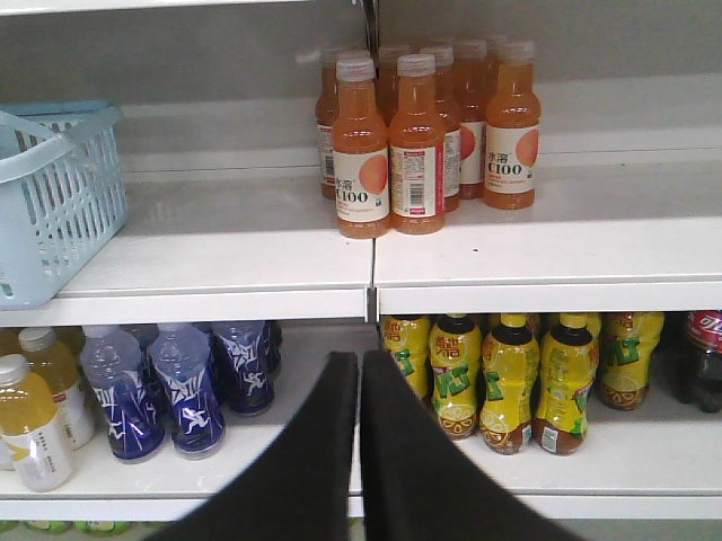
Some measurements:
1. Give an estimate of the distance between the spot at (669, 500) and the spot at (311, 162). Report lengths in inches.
25.5 in
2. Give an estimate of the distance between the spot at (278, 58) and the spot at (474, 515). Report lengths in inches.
31.7 in
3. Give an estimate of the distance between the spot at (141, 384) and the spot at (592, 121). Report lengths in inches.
28.5 in
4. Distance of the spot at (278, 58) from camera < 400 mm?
No
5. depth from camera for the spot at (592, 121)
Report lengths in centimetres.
81.5 cm
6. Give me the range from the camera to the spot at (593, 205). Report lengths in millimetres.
701 mm
